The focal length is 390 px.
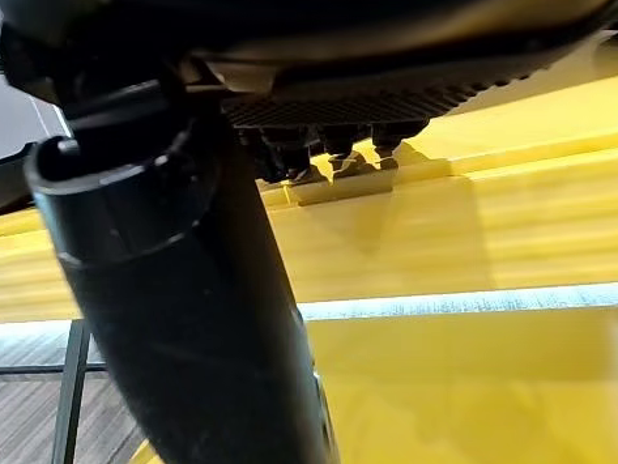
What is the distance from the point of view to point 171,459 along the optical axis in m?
0.067

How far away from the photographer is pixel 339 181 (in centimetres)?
15.1

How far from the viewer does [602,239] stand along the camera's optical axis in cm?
13.0

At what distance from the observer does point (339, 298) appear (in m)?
0.162

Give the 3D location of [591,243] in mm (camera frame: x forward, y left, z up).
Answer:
(132, -91, -4)

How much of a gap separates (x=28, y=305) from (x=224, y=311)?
0.220 meters

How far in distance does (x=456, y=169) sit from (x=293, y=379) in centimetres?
10.1

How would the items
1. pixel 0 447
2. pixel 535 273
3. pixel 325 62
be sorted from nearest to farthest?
pixel 325 62
pixel 535 273
pixel 0 447

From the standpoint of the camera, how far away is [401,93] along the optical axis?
0.064 meters

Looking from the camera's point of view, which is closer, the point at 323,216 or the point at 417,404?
the point at 323,216

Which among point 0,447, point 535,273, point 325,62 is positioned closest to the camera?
point 325,62

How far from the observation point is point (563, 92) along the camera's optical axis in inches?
6.77

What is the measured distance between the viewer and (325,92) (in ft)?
0.196

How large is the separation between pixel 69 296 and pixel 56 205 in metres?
0.189

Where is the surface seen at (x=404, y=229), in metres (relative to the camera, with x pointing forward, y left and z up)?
(0.145, -0.034, 0.001)

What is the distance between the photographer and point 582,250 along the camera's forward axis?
5.24 inches

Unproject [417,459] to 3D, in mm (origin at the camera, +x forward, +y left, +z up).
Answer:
(435, -114, -240)

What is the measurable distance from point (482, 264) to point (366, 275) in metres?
0.041

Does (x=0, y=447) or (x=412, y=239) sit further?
(x=0, y=447)

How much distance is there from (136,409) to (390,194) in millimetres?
107

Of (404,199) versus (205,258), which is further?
(404,199)

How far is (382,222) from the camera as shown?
14.7 cm
